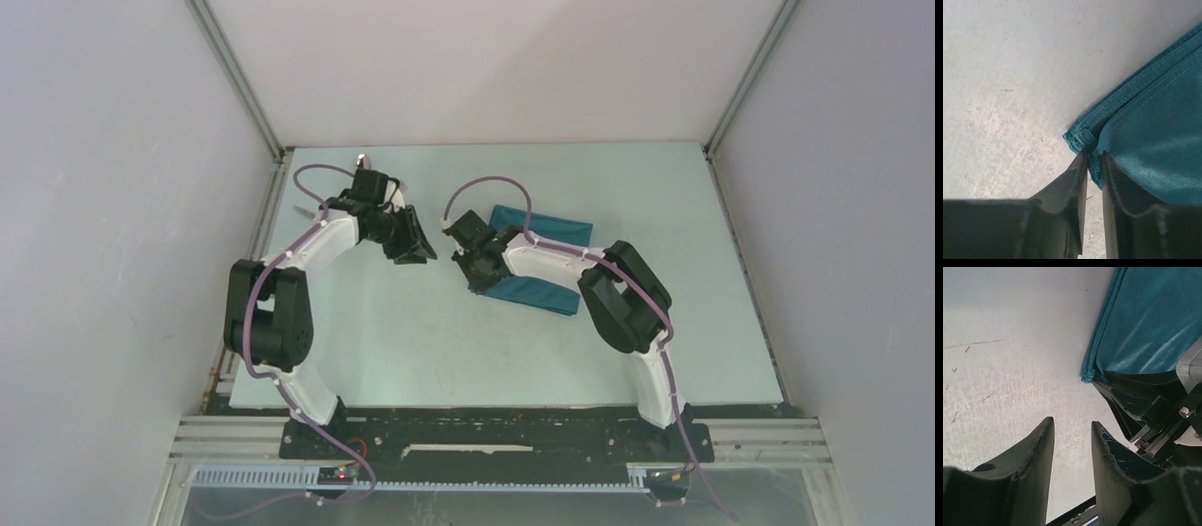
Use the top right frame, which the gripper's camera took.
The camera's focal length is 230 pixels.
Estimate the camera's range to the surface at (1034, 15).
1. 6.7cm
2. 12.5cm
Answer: 2
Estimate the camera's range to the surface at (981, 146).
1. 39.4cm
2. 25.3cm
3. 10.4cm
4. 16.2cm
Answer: 4
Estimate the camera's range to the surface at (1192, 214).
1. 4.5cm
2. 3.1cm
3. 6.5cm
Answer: 2
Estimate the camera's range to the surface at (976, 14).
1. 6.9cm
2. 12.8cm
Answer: 2
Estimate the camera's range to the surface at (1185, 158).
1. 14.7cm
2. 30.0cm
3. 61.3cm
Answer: 1
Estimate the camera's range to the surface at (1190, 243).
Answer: 2.8cm.
